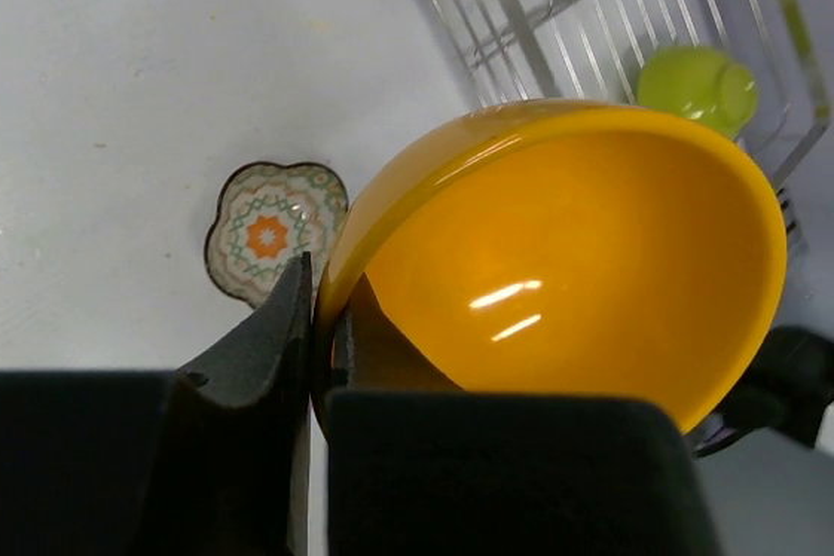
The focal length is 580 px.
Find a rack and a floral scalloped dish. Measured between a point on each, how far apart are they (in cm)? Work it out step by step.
Rack: at (561, 18), depth ≈ 50.9 cm
Floral scalloped dish: at (277, 211), depth ≈ 37.8 cm
Difference across the image ≈ 28.6 cm
Depth difference = 50.9 − 37.8 = 13.1 cm
Straight-line distance = √(difference across the image² + depth difference²) = √(28.6² + 13.1²) = 31.5 cm
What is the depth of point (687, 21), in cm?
59.4
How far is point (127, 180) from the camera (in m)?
0.341
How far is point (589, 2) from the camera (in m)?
0.526
